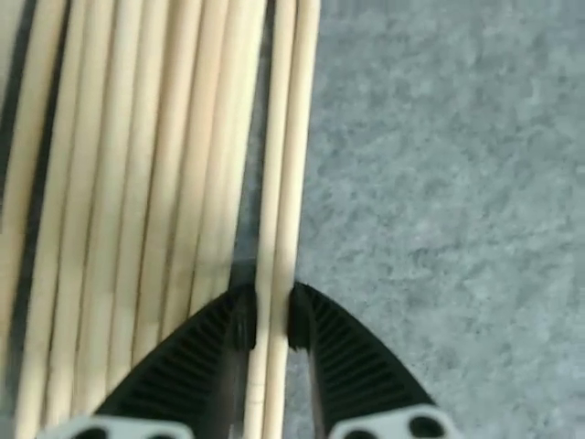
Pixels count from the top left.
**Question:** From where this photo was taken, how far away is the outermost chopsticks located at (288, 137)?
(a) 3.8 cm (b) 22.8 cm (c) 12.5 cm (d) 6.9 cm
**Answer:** (c)

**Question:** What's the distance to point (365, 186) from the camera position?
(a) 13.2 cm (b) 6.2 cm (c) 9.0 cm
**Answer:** (a)

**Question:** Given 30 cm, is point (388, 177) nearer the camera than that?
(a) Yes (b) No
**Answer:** (a)

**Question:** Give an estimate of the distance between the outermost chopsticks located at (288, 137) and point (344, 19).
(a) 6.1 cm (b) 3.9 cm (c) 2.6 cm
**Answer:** (b)

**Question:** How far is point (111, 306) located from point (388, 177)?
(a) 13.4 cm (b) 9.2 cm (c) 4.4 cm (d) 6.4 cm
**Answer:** (b)

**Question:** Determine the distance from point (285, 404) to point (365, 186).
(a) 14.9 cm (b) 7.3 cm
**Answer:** (b)

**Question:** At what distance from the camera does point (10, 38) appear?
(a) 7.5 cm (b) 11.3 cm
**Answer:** (b)

